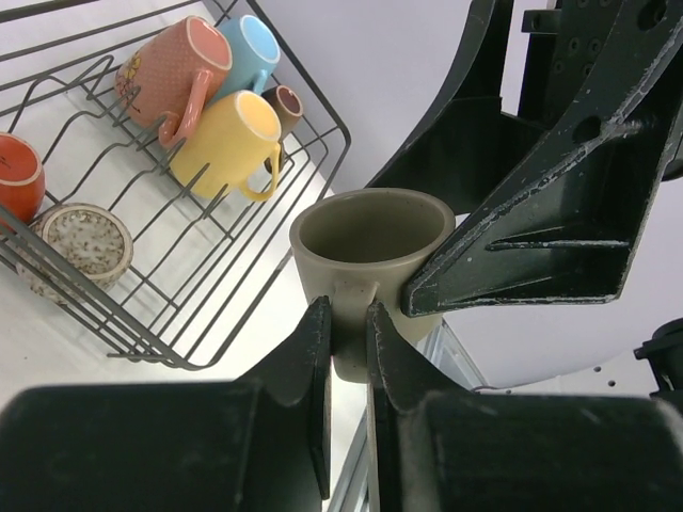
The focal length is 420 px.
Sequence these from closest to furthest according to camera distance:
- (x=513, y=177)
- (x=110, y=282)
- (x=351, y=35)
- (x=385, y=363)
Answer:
(x=385, y=363) < (x=513, y=177) < (x=110, y=282) < (x=351, y=35)

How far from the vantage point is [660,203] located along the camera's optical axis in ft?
1.980

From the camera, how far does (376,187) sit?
0.198m

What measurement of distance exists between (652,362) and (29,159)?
0.541 metres

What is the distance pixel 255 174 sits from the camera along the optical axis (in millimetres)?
557

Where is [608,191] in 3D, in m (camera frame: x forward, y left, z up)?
(0.144, -0.091, 0.023)

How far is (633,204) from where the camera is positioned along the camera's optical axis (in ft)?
0.450

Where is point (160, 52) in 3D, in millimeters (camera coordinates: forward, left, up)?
(378, 171, 187)

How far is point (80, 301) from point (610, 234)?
0.347 m

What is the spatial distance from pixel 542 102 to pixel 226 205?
0.393m

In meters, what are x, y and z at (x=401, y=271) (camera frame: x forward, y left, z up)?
(0.143, -0.019, -0.005)

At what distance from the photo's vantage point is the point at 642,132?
128 millimetres

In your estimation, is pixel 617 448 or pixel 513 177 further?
pixel 513 177

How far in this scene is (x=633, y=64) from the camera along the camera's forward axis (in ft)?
0.374

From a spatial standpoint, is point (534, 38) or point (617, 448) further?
point (534, 38)

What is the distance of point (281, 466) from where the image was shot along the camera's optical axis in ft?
0.173

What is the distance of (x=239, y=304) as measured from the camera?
0.468 meters

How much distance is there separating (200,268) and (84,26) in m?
0.281

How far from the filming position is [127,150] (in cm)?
42.3

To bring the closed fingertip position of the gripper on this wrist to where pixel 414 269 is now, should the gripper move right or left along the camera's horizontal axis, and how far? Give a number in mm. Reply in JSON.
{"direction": "right", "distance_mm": 22}

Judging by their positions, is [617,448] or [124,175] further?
[124,175]

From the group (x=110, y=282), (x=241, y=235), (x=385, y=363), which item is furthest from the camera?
(x=241, y=235)

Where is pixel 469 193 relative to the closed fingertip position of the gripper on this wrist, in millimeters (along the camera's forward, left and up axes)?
(66, -62, 52)

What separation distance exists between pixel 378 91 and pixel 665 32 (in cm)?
57.8

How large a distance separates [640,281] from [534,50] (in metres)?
0.639

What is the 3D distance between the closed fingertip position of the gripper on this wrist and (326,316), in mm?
26

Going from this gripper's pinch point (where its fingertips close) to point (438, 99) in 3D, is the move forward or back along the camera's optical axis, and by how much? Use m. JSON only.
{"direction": "forward", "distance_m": 0.046}
